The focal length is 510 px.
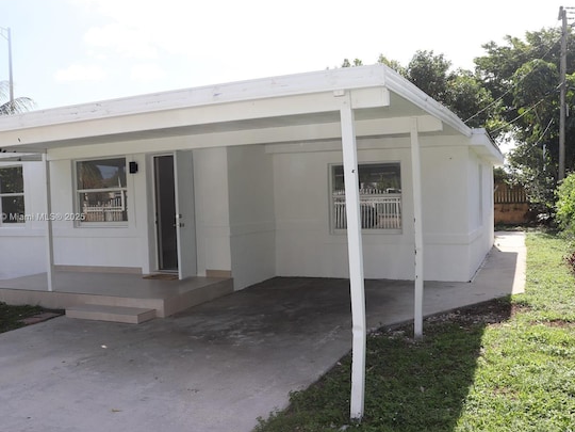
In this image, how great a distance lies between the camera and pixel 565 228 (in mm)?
9501

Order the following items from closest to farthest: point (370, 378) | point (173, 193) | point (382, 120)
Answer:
point (370, 378)
point (382, 120)
point (173, 193)

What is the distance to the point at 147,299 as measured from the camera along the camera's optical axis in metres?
7.03

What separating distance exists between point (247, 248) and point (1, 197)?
5.92 metres

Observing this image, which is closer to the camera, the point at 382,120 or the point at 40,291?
the point at 382,120

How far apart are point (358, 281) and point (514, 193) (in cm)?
2096

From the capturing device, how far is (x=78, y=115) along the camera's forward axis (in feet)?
17.0

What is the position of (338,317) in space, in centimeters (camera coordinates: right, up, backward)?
(67, -133, -670)

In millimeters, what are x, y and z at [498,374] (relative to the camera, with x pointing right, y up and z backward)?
(1799, -1350, -4324)

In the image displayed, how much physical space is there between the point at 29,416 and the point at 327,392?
234cm

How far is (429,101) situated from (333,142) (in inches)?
174

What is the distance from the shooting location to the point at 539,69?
1846cm

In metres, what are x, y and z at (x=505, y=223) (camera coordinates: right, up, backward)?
(9.55, -0.33, -22.30)

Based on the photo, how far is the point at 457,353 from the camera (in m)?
5.00

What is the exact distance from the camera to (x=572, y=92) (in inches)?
708

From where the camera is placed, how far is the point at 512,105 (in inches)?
943

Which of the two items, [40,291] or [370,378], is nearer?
[370,378]

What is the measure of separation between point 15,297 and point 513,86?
18597 mm

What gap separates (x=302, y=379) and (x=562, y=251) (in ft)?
33.3

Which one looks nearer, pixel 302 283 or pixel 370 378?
pixel 370 378

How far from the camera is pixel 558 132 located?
18812mm

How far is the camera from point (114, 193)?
31.1ft

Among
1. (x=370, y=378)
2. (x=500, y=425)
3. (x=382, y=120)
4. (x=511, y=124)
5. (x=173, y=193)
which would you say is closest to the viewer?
(x=500, y=425)
